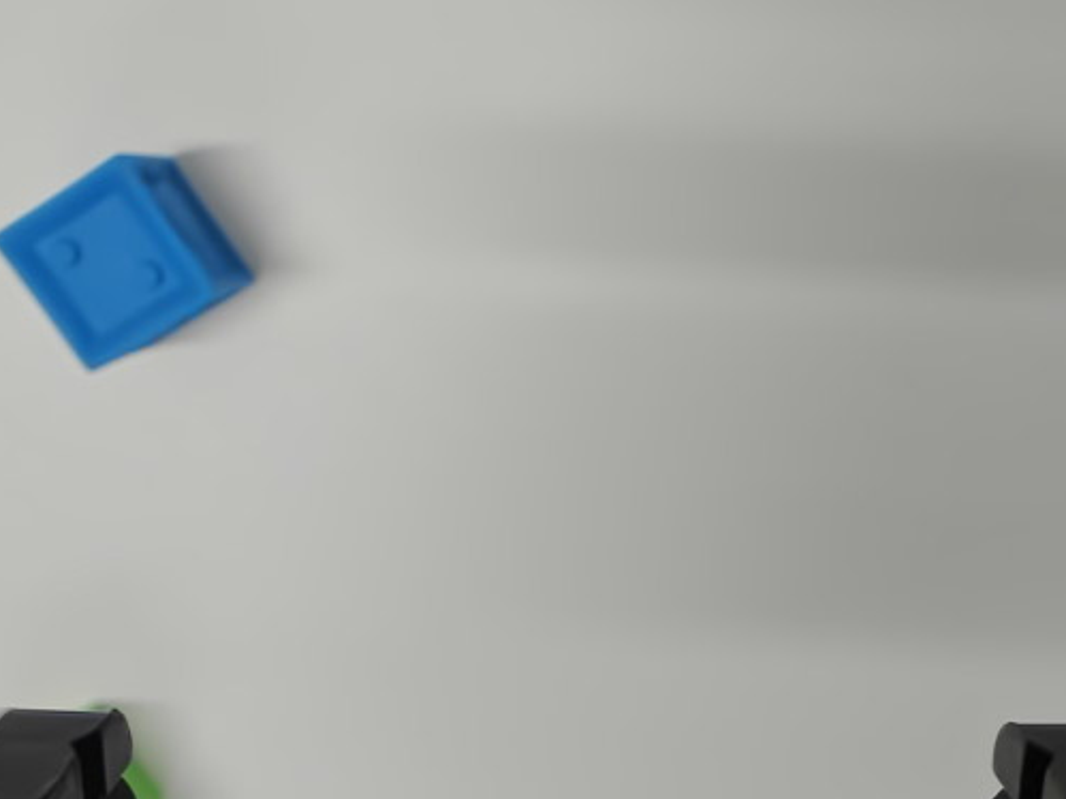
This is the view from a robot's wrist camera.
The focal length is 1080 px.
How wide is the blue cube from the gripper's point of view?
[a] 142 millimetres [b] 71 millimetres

b

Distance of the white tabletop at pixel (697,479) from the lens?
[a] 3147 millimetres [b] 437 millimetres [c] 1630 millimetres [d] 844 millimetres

b

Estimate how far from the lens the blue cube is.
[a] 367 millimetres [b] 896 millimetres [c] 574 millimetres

a

